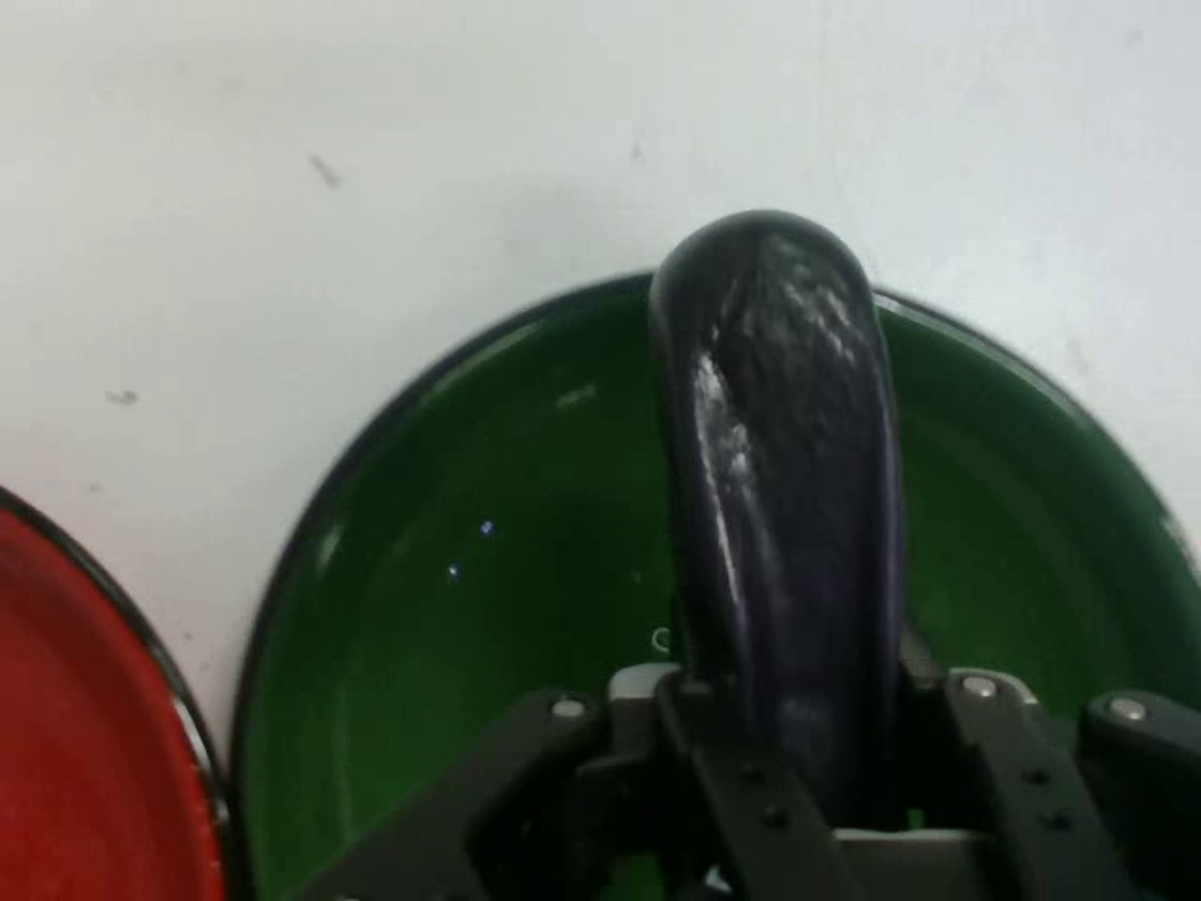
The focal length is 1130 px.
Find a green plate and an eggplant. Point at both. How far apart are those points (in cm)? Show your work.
Green plate: at (470, 622), depth: about 28.1 cm
Eggplant: at (785, 507), depth: about 15.5 cm
Difference in the image plane: about 6.7 cm
Depth difference = 28.1 - 15.5 = 12.6 cm
Total distance = sqrt(difference in the image plane^2 + depth difference^2) = sqrt(6.7^2 + 12.6^2) = 14.3 cm
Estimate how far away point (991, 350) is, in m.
0.268
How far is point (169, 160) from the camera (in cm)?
31.2
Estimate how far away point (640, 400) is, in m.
0.286
